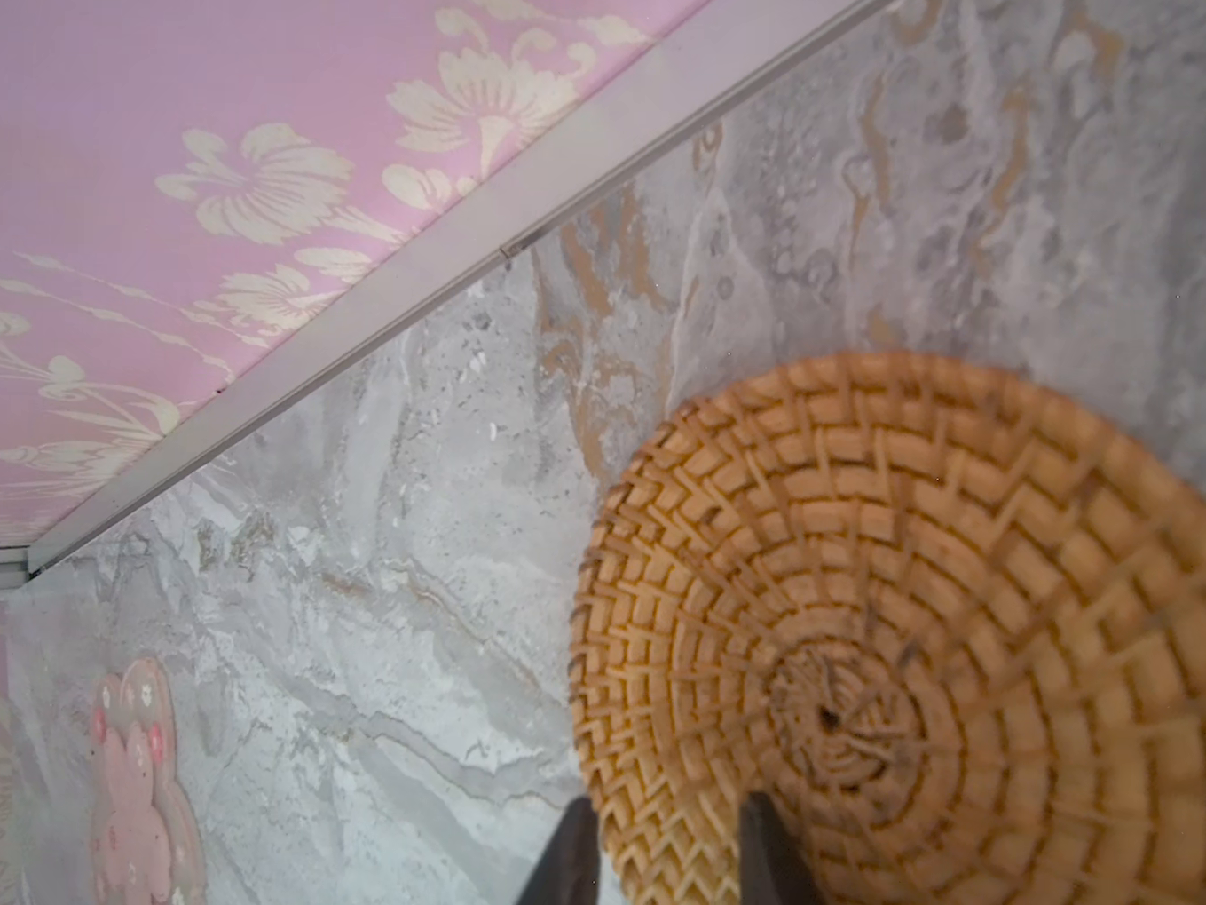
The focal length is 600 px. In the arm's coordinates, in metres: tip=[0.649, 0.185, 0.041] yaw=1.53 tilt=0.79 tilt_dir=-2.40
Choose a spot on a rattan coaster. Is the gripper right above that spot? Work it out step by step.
Rattan coaster: pixel (918, 615)
Going straight down, the gripper lands at: (693, 806)
Gap right in the picture ≈ 0.038 m
Gap up in the picture ≈ 0.034 m
Picture right, in the arm's axes = (cos(yaw), sin(yaw)) = (cos(1.53), sin(1.53)) = (0.041, 0.999)
Picture up, in the arm's axes = (-sin(yaw), cos(yaw)) = (-0.999, 0.041)
Move = gap right × picture right + gap up × picture up = 0.038 × (0.041, 0.999) + 0.034 × (-0.999, 0.041) = (-0.032, 0.039) m
Goal = tip + move = (0.649, 0.185) + (-0.032, 0.039) = (0.617, 0.224) m
Length of the move = √((-0.032)² + 0.039²) = 0.050 m
Lined up (within 0.02 m)? 0.050 ≥ 0.02, so no
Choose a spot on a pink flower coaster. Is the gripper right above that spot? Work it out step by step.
Pink flower coaster: pixel (149, 862)
Going straight down, the gripper lands at: (693, 806)
Gap right in the picture ≈ -0.303 m
Gap up in the picture ≈ -0.099 m
Picture right, in the arm's axes = (cos(yaw), sin(yaw)) = (cos(1.53), sin(1.53)) = (0.041, 0.999)
Picture up, in the arm's axes = (-sin(yaw), cos(yaw)) = (-0.999, 0.041)
Move = gap right × picture right + gap up × picture up = -0.303 × (0.041, 0.999) + (-0.099) × (-0.999, 0.041) = (0.086, -0.307) m
Goal = tip + move = (0.649, 0.185) + (0.086, -0.307) = (0.735, -0.122) m
Length of the move = √(0.086² + (-0.307)²) = 0.319 m
Lined up (within 0.02 m)? 0.319 ≥ 0.02, so no
